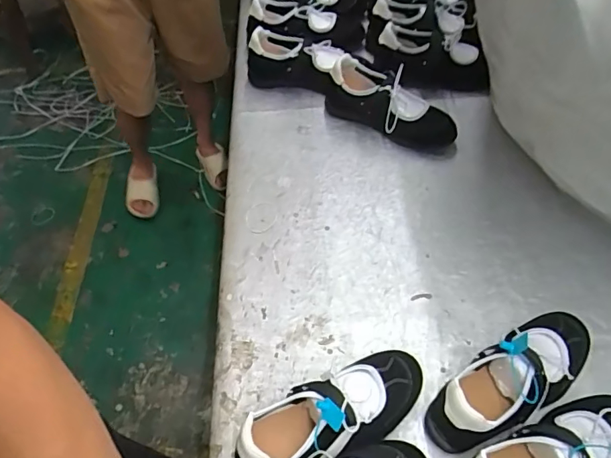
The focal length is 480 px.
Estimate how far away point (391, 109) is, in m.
0.808
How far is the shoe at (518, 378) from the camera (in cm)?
56.6
